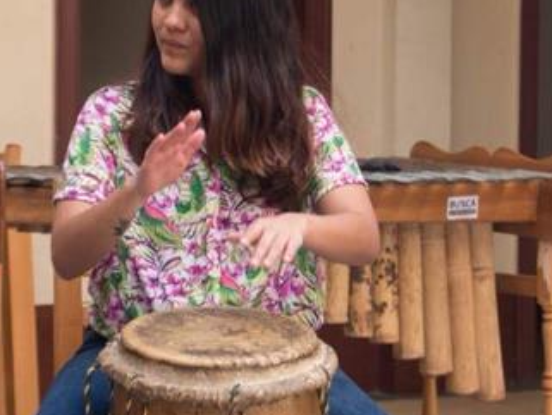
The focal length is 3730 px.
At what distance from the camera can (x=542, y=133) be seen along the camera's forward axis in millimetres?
18261

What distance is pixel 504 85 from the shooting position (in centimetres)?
1492

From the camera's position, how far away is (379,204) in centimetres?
911

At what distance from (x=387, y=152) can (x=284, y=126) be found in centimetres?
741

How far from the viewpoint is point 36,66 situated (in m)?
13.0

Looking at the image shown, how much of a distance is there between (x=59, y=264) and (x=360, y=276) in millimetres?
2314

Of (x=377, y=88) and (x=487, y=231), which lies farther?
(x=377, y=88)

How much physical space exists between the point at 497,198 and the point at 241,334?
3360 millimetres

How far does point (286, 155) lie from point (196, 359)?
1126 mm

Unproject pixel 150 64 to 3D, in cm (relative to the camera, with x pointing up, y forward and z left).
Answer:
(28, 734, 25)

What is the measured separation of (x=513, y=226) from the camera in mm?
10035

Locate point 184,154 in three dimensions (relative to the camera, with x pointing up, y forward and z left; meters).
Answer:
(0.09, 6.36, 0.16)

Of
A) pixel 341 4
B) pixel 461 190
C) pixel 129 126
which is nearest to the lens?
pixel 129 126

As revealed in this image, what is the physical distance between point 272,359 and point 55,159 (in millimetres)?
6894

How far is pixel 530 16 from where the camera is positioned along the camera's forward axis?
14.9 m

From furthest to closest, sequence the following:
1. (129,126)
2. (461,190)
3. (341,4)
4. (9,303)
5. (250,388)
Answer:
(341,4)
(9,303)
(461,190)
(129,126)
(250,388)

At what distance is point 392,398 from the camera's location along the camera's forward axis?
569 inches

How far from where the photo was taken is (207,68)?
23.8 feet

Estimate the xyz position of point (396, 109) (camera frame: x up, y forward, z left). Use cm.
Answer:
(38, 1461, -47)

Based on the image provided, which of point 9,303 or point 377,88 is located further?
point 377,88

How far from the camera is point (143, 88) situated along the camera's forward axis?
7.30 m

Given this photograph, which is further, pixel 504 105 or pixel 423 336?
pixel 504 105

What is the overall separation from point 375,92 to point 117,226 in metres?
7.89
